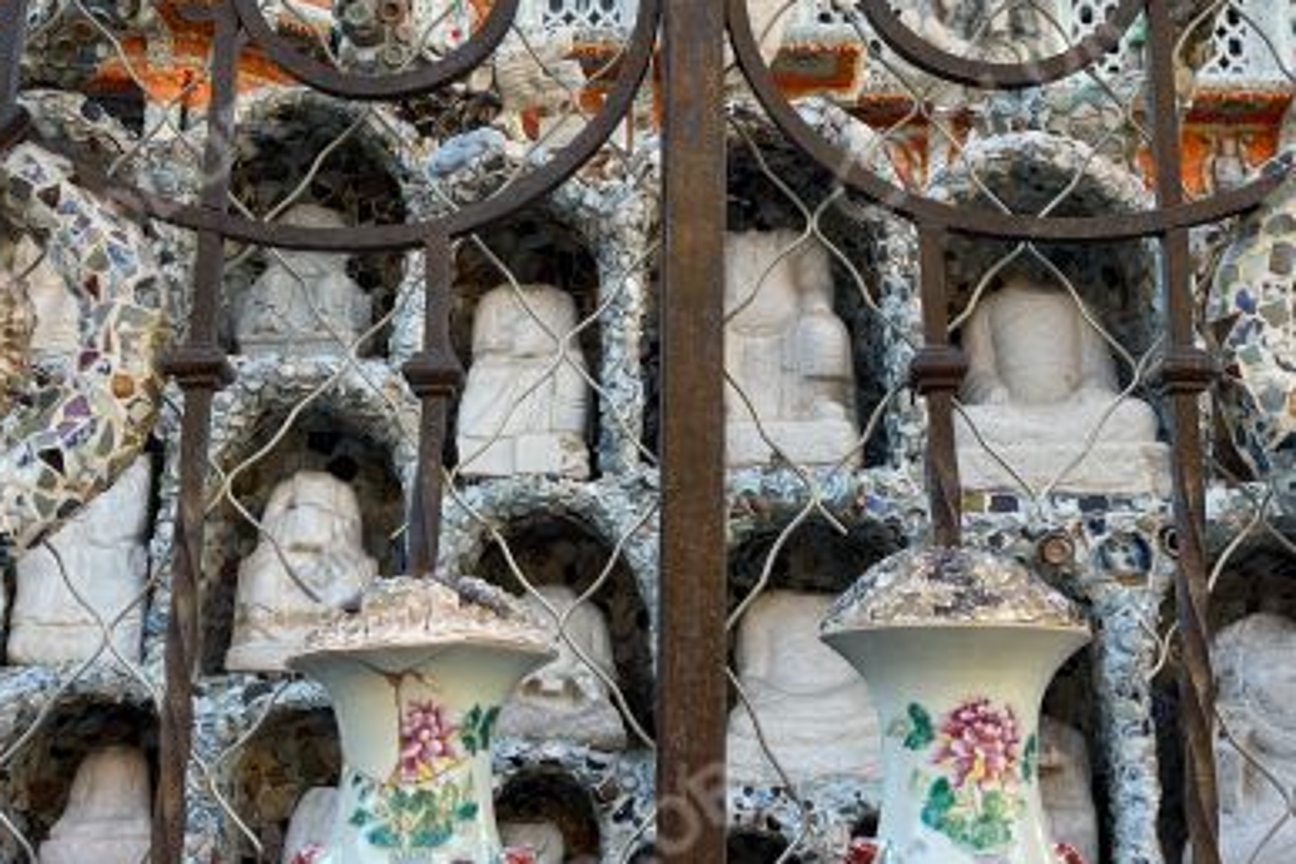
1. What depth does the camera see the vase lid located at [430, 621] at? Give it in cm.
190.3 centimetres
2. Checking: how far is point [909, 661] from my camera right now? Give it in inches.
75.4 inches
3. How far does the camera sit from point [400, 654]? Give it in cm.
190.1 centimetres
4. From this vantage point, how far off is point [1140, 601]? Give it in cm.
292.5 centimetres
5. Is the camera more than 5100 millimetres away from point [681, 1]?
no
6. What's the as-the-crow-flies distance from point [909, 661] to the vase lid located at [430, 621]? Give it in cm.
34.0 centimetres
